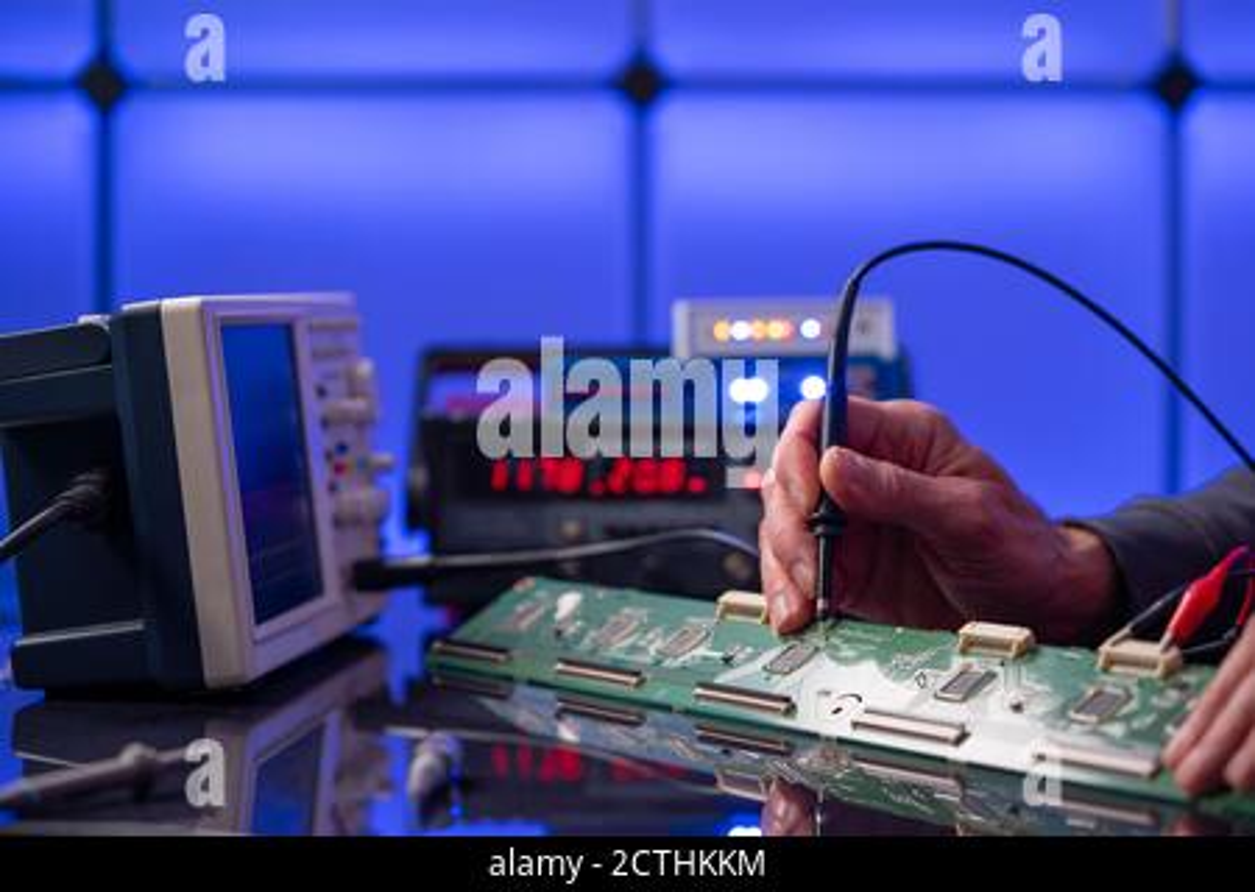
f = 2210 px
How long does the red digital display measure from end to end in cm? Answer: 10.4 centimetres
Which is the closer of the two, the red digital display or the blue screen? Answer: the blue screen
